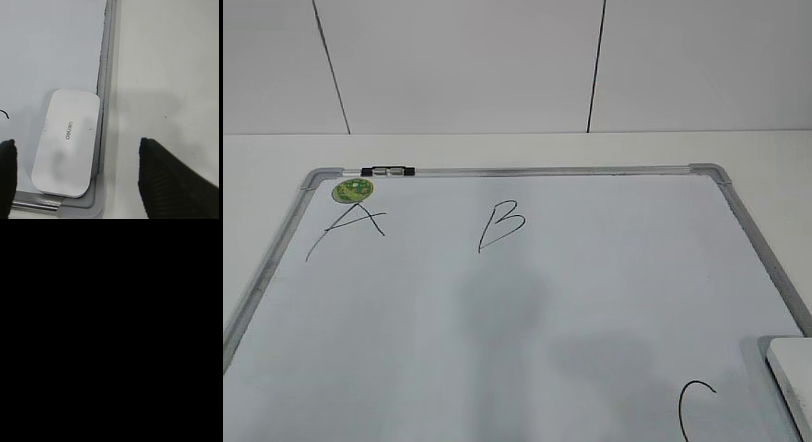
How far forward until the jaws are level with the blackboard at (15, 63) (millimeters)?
about 290 millimetres
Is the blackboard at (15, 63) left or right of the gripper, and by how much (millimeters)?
left 89 millimetres
